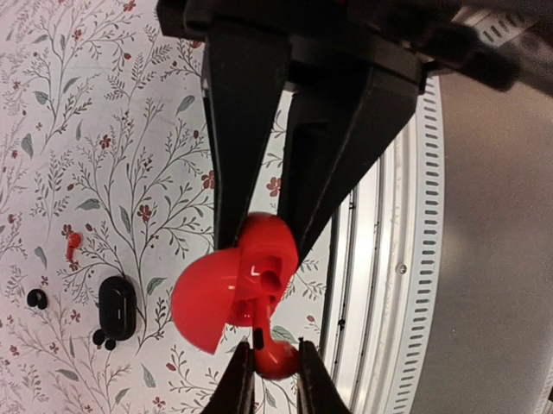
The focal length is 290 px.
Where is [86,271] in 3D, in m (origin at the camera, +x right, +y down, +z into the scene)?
(-0.196, 0.072, 0.261)

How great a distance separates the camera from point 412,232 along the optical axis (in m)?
0.293

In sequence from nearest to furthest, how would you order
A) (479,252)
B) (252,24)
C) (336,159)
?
(252,24) → (336,159) → (479,252)

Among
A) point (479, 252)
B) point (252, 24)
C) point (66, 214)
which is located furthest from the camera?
point (479, 252)

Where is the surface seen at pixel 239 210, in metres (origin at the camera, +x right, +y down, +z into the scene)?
(-0.010, 0.002, 0.088)

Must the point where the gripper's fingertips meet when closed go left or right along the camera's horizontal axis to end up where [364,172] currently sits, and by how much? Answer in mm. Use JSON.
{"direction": "right", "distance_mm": 28}

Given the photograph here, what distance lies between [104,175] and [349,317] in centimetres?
29.2

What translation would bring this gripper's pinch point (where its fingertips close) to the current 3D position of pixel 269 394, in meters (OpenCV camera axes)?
(-0.005, 0.154, 0.177)

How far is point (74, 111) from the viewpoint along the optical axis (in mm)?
267

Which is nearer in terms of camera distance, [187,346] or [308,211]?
[308,211]

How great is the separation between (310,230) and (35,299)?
1.091ft

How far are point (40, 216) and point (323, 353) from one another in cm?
34.5

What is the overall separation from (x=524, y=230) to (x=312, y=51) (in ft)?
1.399

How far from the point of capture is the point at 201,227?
10.82 inches

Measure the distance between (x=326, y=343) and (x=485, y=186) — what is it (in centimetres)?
27.1

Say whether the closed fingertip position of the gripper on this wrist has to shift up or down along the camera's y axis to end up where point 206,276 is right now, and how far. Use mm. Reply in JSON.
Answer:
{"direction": "up", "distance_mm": 31}

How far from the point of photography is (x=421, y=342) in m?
0.289

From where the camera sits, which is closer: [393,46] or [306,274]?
[393,46]

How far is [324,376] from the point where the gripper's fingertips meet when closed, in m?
0.028

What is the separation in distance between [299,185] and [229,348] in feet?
0.744

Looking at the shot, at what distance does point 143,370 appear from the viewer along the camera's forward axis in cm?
26.1

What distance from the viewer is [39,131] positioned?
26.2 centimetres

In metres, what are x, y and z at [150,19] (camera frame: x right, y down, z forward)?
(-0.145, -0.216, 0.280)

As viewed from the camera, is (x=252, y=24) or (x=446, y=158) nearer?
(x=252, y=24)

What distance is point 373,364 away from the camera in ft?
0.926

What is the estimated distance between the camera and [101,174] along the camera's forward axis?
268 millimetres

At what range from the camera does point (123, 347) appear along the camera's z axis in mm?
260
